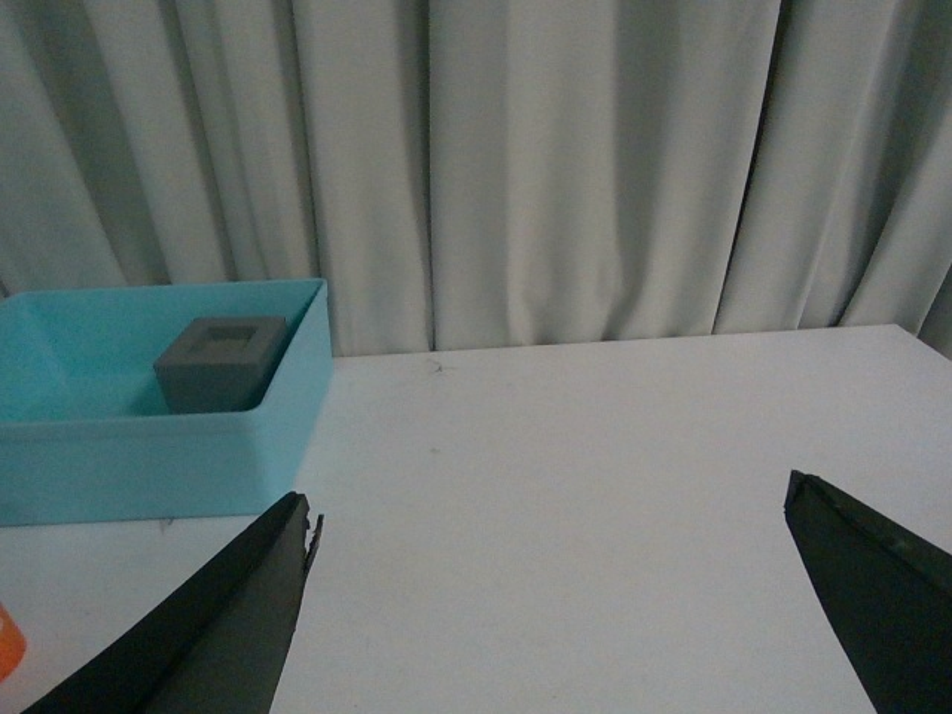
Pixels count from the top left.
How far is it, along the gripper's heading, from the fingertips to the square-recess cube in centimeters?
Answer:
About 34.6 cm along the axis.
Does the square-recess cube sit on the left-hand side of the gripper in this picture? Reply YES or NO.
Answer:
YES.
